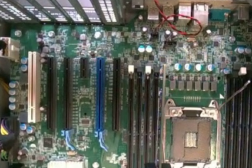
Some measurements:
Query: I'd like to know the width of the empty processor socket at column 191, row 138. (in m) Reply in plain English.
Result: It measures about 0.048 metres.
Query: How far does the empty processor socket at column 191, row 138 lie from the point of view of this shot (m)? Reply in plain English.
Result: Depth: 0.296 metres.
